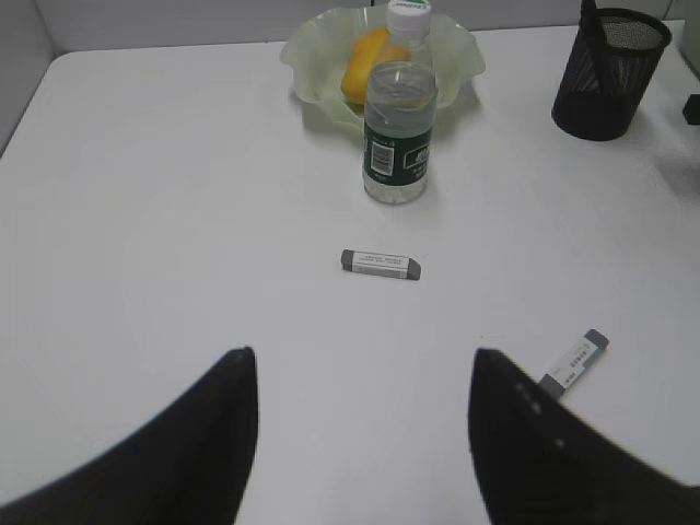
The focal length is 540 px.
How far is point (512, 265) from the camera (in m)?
0.444
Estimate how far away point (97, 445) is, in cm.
34.8
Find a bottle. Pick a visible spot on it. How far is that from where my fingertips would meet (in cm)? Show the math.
Where the fingertips would meet: at (362, 401), depth ≈ 12.0 cm
Bottle: at (401, 92), depth ≈ 41.1 cm
Forward = object depth - fingertip depth = 41.1 - 12.0 = 29.1 cm
Right of the fingertips ≈ 3.7 cm
Down from the fingertips ≈ -15.0 cm
Distance = √(forward² + right² + down²) = √(29.1² + 3.7² + (-15.0)²) = 32.9 cm
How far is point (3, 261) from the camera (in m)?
0.449
